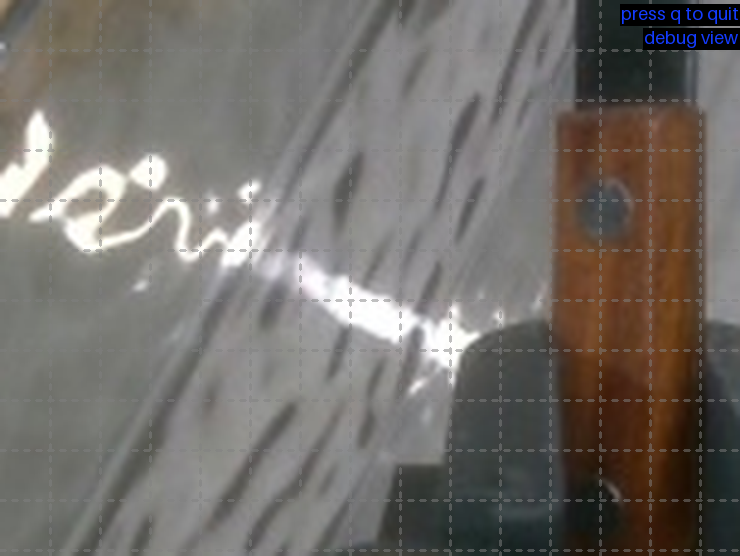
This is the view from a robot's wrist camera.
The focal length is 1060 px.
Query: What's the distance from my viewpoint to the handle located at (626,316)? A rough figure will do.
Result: 8 cm
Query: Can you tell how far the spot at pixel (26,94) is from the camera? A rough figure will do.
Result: 13 cm
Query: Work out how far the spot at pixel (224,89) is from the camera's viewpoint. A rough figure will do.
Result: 17 cm
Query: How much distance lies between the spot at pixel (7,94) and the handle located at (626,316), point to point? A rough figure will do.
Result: 8 cm
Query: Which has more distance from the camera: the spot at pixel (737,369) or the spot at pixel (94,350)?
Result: the spot at pixel (94,350)
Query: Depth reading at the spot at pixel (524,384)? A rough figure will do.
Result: 8 cm
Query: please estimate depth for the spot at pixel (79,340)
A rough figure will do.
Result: 16 cm
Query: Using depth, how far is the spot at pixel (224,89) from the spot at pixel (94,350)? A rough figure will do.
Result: 5 cm
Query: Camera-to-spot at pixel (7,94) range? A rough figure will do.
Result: 13 cm
